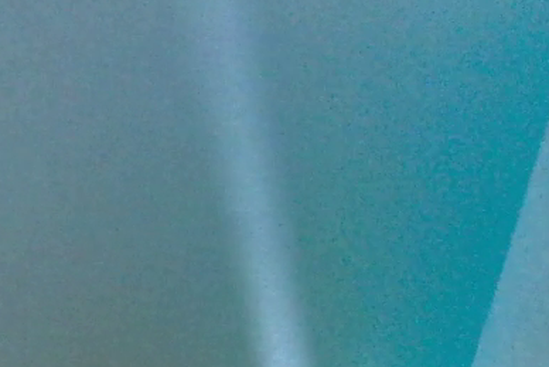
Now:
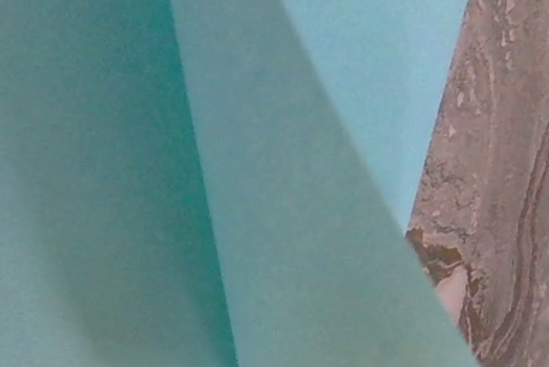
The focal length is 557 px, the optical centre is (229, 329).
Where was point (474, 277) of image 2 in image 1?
out of view
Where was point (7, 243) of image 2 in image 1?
[80, 285]
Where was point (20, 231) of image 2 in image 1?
[97, 271]
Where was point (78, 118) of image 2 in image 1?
[182, 127]
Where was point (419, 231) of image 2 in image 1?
hidden
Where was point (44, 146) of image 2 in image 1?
[136, 163]
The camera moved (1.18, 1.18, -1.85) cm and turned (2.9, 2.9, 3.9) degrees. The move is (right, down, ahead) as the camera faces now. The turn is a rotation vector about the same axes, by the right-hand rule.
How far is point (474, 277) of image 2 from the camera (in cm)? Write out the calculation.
Same point in image 1: out of view, so can't triangulate
Depth by eye ≈ 15.8 cm
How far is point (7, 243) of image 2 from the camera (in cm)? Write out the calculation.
Same point in image 1: (80, 285)
Lens distortion: small
Without the rotation = (80, 285) rotated by (-2.9, -2.9, -3.9) degrees = (48, 324)
Disparity in y = 324 - 243 = 81 px
Pixels from centre = 324 - 329 = -5 px
Depth = (focal length × move down - pixels from centre × move ahead) / disparity = (557 × 1.18 - (-5) × (-1.85)) / 81 = (657.26 - 9.25) / 81 = 648.01 / 81 = 8.0 cm
